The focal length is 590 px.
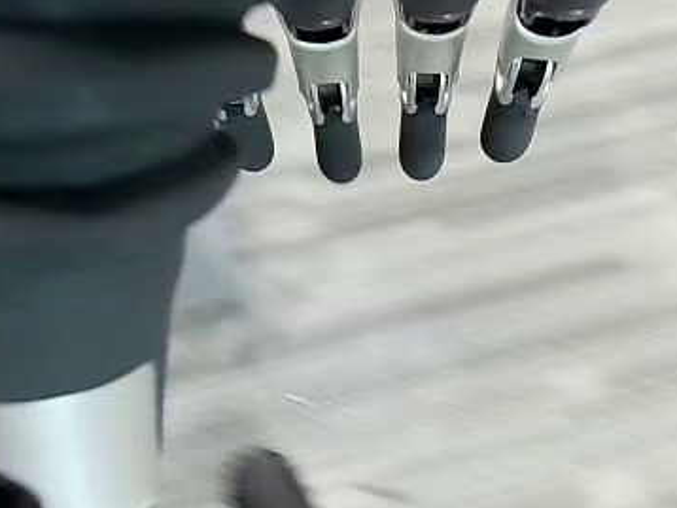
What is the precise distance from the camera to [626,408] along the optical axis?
0.514m

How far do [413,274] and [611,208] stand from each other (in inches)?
8.99

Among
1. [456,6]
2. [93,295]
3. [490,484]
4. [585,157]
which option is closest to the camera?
[93,295]

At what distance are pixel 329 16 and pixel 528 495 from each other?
463 millimetres

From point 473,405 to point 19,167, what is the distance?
1.706 ft

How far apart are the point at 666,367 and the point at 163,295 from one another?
57.4 centimetres

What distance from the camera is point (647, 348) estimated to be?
0.542 meters

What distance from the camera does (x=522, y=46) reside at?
13.9 cm

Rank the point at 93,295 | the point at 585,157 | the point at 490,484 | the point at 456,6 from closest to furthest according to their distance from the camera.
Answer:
the point at 93,295
the point at 456,6
the point at 490,484
the point at 585,157

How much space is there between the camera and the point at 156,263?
0.067 metres

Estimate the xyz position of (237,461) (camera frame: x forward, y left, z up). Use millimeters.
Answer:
(522, 92, -189)

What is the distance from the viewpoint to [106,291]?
2.56 inches

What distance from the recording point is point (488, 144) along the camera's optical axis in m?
0.199

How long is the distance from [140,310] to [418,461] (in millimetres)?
481

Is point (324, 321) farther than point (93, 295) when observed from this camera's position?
Yes

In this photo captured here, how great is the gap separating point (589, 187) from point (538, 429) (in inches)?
11.14

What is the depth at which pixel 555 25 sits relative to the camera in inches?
4.88

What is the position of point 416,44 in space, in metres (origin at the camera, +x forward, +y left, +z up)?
(0.160, -0.021, 0.053)

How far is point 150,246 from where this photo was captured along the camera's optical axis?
0.209ft

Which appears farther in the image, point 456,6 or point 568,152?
point 568,152

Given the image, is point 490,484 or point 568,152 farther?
point 568,152

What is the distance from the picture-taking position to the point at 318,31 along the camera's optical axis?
5.91 inches

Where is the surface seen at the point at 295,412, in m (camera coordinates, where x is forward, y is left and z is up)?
(0.540, 0.040, -0.149)
